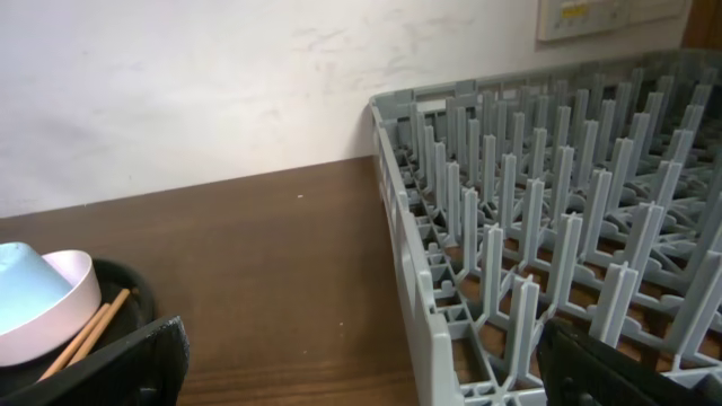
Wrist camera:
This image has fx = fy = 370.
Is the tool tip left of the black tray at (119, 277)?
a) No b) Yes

a

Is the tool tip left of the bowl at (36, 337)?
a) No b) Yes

a

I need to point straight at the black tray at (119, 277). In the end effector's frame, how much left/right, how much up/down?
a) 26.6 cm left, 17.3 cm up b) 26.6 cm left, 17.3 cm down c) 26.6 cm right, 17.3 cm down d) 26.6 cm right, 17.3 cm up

b

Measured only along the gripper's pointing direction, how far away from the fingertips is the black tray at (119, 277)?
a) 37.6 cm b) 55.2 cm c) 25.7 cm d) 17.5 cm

c

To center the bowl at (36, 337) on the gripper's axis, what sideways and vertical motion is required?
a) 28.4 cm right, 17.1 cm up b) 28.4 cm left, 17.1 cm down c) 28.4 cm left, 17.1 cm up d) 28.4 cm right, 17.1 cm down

b

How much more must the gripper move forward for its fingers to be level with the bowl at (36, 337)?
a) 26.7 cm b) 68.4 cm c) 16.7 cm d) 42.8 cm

c

